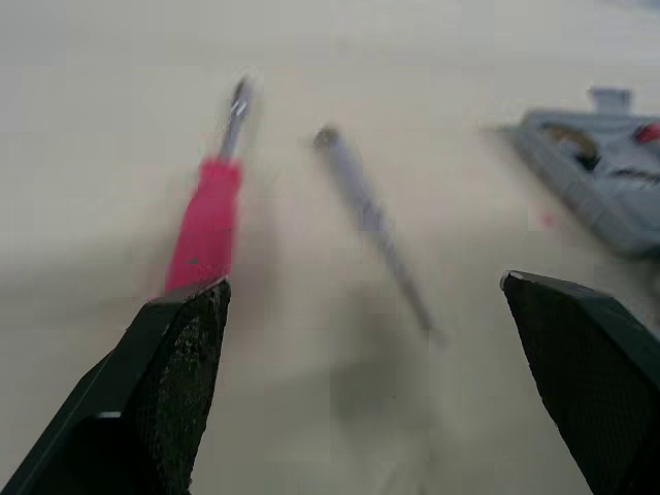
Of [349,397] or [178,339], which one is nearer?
[178,339]

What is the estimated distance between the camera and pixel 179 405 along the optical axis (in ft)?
0.228

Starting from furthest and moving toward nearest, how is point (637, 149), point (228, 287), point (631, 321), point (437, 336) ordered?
point (637, 149) → point (437, 336) → point (228, 287) → point (631, 321)

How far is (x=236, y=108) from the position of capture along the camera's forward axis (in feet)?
0.619

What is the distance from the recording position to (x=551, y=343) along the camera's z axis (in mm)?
83

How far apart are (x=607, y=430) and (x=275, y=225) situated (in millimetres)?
120

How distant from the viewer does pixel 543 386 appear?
8.6cm

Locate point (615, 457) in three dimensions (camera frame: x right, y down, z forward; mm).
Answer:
(45, 33, 64)

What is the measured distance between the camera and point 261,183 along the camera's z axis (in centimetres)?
17.0

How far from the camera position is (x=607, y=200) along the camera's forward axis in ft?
0.681

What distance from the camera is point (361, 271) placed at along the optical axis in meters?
0.153

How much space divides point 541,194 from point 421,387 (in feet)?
0.475

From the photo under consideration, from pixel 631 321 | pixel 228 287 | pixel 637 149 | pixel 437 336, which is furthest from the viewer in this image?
pixel 637 149

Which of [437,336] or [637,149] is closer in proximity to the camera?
[437,336]

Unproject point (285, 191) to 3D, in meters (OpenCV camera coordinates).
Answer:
(-0.020, -0.024, 0.170)

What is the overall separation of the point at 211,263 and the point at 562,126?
242 mm

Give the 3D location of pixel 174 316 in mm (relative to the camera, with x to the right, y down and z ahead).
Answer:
(-27, 12, 69)

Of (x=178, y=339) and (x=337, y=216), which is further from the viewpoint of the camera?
(x=337, y=216)

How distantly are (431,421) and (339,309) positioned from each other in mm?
45

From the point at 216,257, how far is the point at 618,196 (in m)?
0.220

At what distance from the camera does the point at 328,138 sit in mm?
191

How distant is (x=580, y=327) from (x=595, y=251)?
0.489ft

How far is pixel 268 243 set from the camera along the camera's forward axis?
15.1 cm
